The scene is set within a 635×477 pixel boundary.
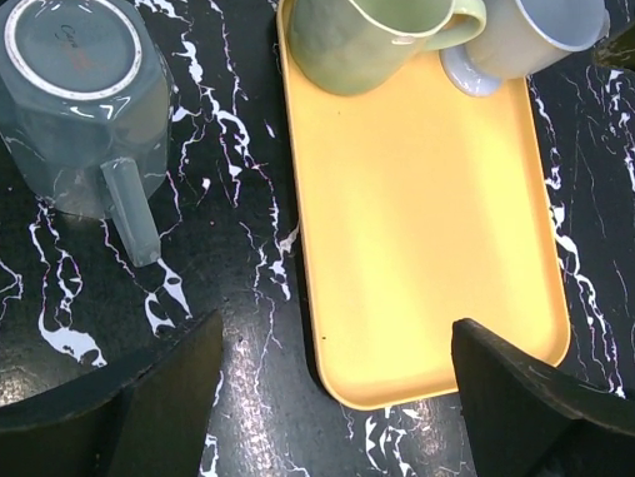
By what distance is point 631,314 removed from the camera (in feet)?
1.42

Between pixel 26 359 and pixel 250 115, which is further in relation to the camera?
pixel 250 115

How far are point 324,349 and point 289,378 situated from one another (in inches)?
1.16

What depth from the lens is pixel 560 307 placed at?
0.39 meters

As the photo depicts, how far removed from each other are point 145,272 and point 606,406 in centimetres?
26.5

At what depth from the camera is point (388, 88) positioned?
1.250 ft

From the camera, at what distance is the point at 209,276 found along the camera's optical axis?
0.31m

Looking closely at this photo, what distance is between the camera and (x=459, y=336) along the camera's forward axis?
0.14m

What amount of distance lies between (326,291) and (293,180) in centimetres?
7.9

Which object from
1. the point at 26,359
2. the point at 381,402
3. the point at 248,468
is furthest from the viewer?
the point at 381,402

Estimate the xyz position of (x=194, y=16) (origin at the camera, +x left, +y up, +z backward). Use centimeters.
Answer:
(8.2, 14.9, -33.9)

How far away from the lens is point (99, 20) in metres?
0.20

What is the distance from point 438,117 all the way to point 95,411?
0.37 meters

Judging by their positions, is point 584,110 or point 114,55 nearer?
point 114,55

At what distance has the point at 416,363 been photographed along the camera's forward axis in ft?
1.12

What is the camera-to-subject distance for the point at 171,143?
31.7cm

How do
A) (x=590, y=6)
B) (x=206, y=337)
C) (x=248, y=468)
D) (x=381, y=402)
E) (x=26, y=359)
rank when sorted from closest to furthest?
(x=206, y=337), (x=26, y=359), (x=248, y=468), (x=381, y=402), (x=590, y=6)

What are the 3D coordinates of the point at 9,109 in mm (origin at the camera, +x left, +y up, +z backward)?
(120, 50, -198)

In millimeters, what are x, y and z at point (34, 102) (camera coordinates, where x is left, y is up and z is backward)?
(106, 51, -190)

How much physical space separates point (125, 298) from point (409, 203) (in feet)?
0.68

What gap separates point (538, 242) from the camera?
0.40m

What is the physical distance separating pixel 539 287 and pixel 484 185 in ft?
0.32

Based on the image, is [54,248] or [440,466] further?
[440,466]
